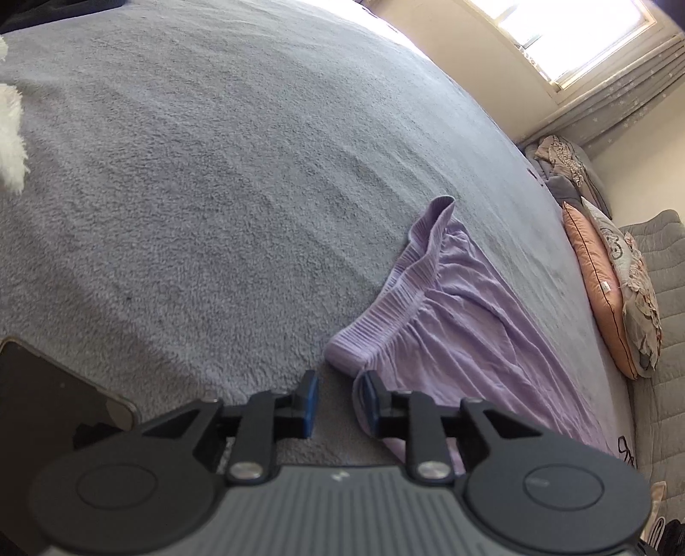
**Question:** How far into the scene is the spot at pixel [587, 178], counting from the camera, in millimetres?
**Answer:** Roughly 1381 mm.

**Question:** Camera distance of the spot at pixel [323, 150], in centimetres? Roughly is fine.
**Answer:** I'd say 26 cm.

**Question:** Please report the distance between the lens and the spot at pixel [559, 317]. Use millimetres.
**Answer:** That's 474 mm.

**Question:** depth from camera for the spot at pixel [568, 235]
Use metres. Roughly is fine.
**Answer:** The camera is 1.01 m from the spot at pixel [568, 235].

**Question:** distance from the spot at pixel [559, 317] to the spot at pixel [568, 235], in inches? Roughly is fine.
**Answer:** About 32 in, straight-line.

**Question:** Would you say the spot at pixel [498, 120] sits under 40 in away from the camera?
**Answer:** no

